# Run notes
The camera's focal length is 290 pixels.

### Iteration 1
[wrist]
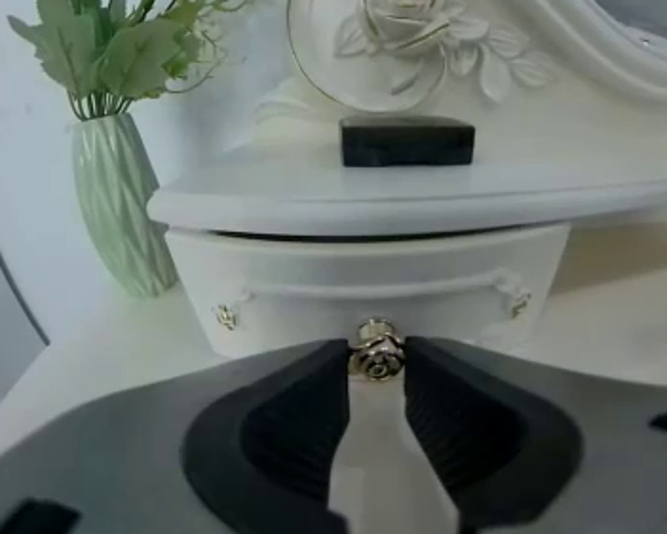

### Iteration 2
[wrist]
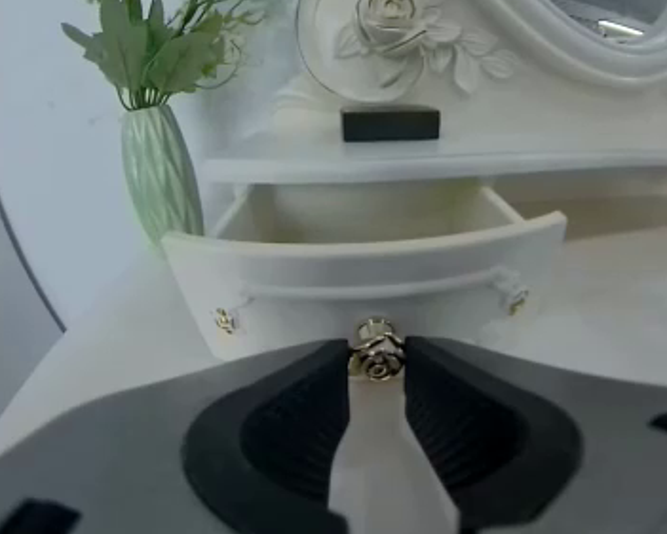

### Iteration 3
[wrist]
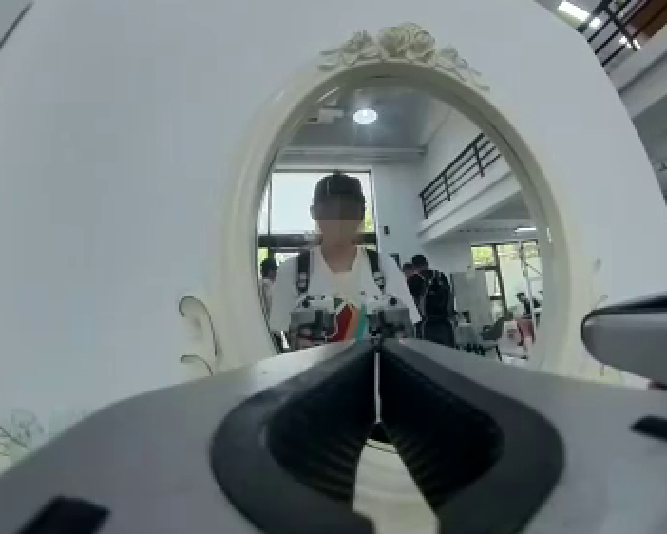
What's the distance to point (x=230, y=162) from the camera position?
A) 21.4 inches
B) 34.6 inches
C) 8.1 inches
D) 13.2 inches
D

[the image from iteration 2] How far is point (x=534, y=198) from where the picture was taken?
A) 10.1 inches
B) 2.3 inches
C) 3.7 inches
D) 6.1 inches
A

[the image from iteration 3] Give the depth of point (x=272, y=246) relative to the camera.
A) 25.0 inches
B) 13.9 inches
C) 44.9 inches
B

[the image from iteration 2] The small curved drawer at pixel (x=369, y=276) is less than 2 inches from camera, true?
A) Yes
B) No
B

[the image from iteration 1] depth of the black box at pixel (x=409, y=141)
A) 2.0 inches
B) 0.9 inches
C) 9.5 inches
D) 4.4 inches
D

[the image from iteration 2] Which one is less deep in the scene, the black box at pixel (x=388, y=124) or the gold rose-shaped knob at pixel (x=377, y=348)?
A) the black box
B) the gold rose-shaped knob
B

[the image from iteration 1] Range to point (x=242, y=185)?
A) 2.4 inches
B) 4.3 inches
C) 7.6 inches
B

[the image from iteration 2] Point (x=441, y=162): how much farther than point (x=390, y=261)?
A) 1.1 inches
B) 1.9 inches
A

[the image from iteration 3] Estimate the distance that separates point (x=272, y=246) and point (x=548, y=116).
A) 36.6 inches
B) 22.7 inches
B

